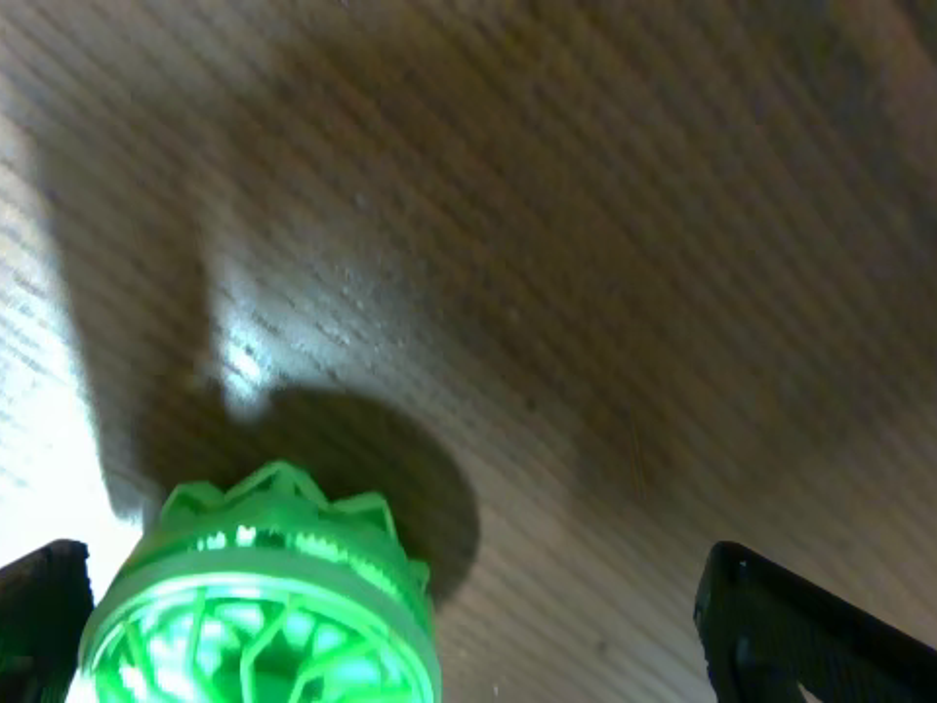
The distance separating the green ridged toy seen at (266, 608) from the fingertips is 0.02 m.
